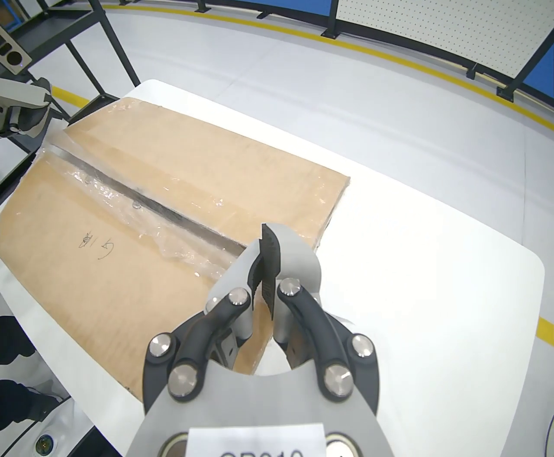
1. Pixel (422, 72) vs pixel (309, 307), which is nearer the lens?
Pixel (309, 307).
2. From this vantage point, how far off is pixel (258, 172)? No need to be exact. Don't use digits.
Twenty-two centimetres.
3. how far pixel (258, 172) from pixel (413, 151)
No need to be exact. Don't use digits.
One hundred thirty-six centimetres.
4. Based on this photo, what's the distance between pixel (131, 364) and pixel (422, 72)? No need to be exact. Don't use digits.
Two hundred thirty-one centimetres.
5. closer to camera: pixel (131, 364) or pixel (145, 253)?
Pixel (131, 364).
